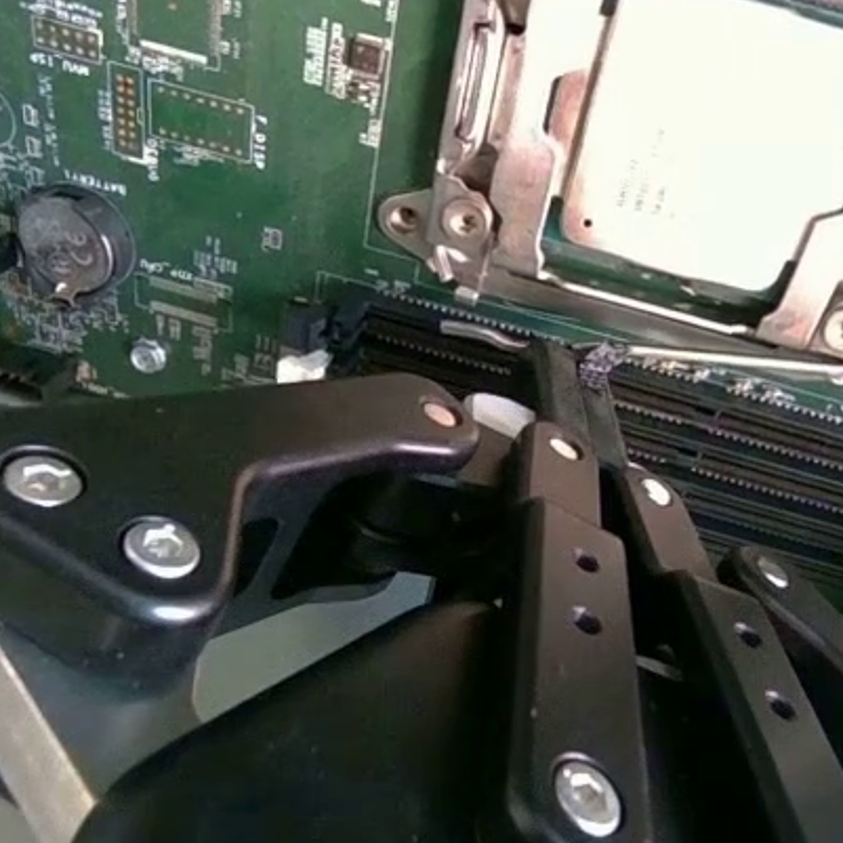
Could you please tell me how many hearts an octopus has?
Three hearts.

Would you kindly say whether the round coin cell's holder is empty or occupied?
It is occupied.

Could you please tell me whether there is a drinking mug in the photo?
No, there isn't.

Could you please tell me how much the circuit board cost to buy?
I'm sorry, but the photo can't show what the board cost.

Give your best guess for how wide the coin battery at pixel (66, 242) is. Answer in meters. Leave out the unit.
0.023

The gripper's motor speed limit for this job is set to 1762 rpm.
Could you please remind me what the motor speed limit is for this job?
The motor speed limit is 1762 rpm.

